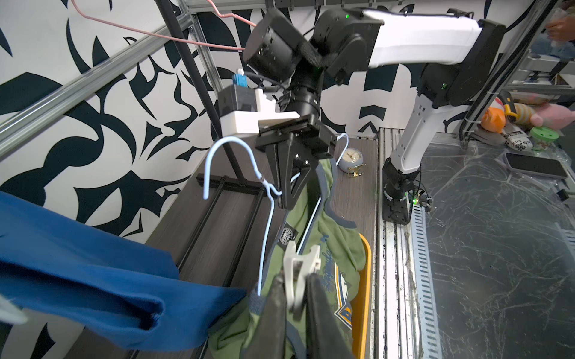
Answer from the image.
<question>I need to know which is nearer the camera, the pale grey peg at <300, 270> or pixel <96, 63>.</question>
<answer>The pale grey peg at <300, 270>, it seems.</answer>
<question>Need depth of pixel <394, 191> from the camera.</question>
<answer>Pixel <394, 191> sits about 0.624 m away.</answer>
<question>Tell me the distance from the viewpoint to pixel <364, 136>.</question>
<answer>It's roughly 0.920 m from the lens.</answer>
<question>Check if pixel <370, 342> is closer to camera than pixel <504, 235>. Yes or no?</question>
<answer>yes</answer>
